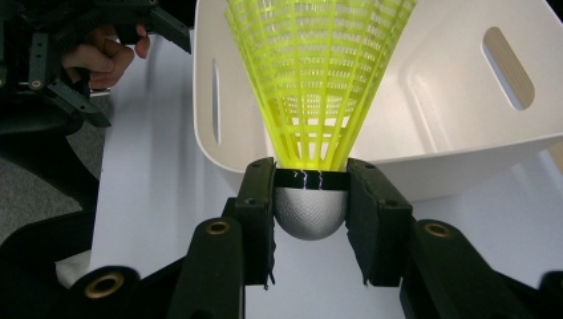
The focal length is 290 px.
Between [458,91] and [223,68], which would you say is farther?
[458,91]

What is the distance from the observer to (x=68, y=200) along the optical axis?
0.992 m

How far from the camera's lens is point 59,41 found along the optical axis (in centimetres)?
21.9

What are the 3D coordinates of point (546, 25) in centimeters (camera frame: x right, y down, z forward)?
(19.5, -9.8, 21.1)

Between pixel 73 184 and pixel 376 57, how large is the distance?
0.524 m

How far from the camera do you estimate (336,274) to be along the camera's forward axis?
27.8 centimetres

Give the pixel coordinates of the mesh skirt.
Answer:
[318, 73]

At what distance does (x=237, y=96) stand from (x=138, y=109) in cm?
14.3

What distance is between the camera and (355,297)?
10.63 inches

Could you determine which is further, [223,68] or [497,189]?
[497,189]

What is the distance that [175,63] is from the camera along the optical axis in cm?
38.8

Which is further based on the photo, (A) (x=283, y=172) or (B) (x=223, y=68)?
(B) (x=223, y=68)

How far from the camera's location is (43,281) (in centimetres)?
32.8

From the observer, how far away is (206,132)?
0.629 feet

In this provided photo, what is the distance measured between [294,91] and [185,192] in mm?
258

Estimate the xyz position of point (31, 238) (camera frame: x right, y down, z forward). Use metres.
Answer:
(-0.416, 0.132, 0.477)

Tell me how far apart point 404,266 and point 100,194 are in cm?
33.6

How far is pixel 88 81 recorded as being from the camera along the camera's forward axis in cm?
28.0
